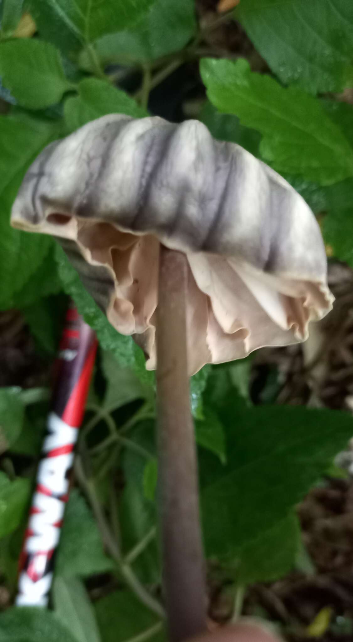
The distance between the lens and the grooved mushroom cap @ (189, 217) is 7.7 in.
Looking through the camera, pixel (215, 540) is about 13.1 in away.
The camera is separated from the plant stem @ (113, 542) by 14.6 in.
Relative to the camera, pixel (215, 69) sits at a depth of 10.1 in.
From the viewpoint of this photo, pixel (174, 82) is 13.4 in away.
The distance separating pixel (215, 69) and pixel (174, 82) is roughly 3.5 in.
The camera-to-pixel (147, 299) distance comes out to 10.0 in.
